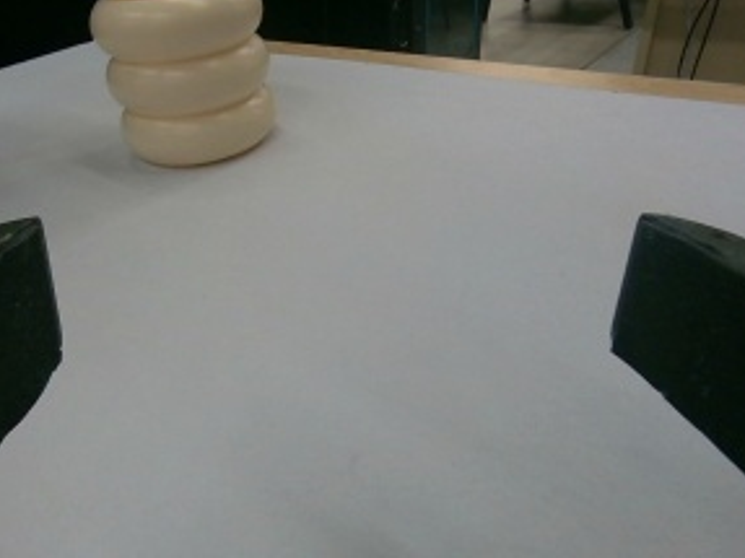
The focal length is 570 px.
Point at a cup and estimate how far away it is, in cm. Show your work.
Pixel: (183, 45)
Edges: (110, 87), (266, 55)
Size in pixels = sqrt((266 - 110)**2 + (87 - 55)**2) = 159 px
Actual size ~ 9.5 cm
Distance = focal length * actual size / size in pixels = 570 * 9.5 / 159 = 34.1 cm
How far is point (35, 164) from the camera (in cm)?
39.0
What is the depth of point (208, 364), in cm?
20.7
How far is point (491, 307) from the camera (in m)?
0.213
